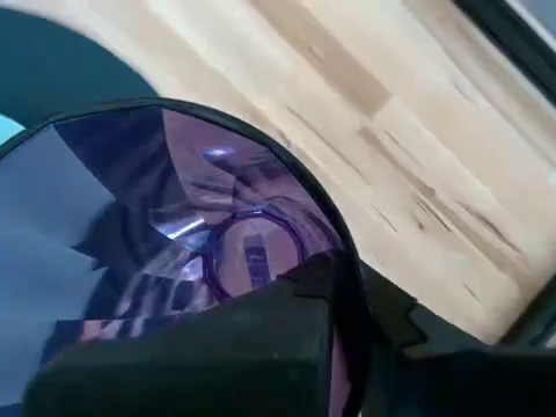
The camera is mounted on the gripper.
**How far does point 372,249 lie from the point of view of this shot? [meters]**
0.310

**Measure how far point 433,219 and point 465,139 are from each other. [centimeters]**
7.4

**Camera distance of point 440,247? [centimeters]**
31.3

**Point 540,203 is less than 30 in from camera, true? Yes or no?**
yes

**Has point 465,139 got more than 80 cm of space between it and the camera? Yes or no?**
no

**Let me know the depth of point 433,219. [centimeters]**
31.2

